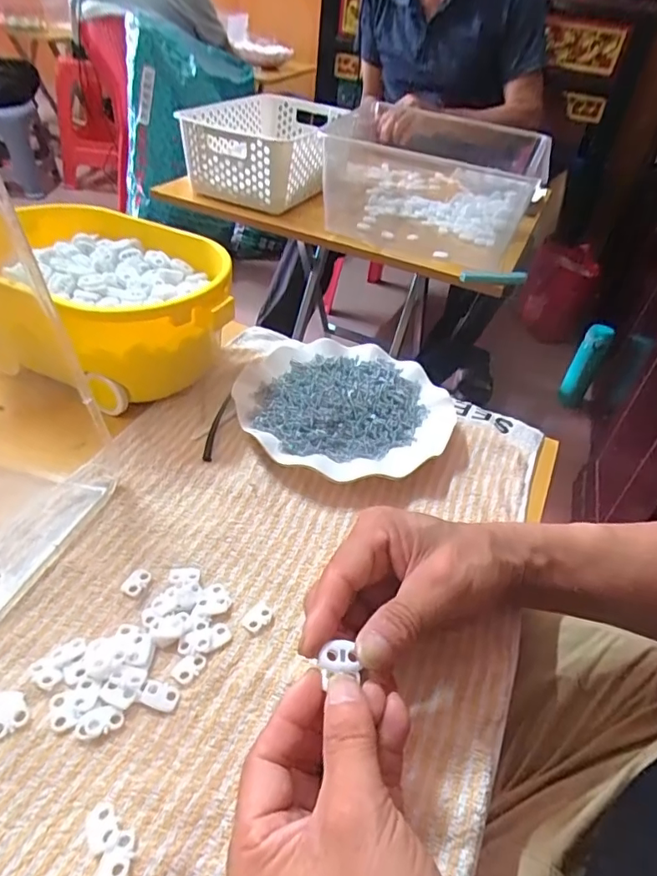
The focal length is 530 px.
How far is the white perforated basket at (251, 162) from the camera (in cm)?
93.5
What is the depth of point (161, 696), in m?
0.282
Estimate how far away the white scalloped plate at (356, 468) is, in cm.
48.3
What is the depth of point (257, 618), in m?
0.322
